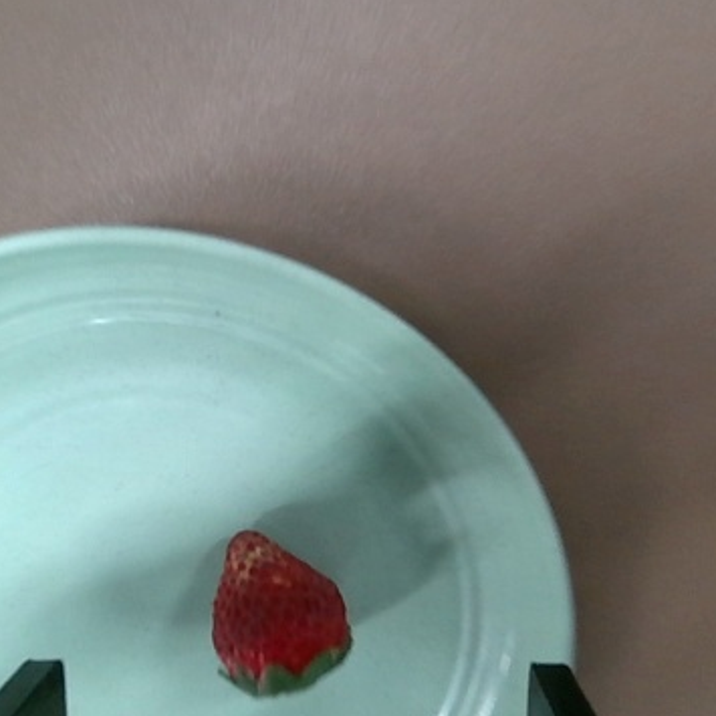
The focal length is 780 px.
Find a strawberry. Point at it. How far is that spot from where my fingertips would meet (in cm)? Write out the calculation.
Where the fingertips would meet: at (300, 679), depth ~ 16.4 cm
Strawberry: at (283, 632), depth ~ 16.7 cm
Ahead = object depth - fingertip depth = 16.7 - 16.4 = 0.3 cm
Right of the fingertips ~ -0.4 cm
Down from the fingertips ~ -0.9 cm
Distance = sqrt(ahead**2 + right**2 + down**2) = sqrt(0.3**2 + (-0.4)**2 + (-0.9)**2) = 1.0 cm
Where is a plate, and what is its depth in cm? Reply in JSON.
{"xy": [5, 460], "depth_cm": 18.1}
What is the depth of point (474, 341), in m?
0.186
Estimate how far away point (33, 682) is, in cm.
13.7
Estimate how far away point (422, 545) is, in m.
0.188
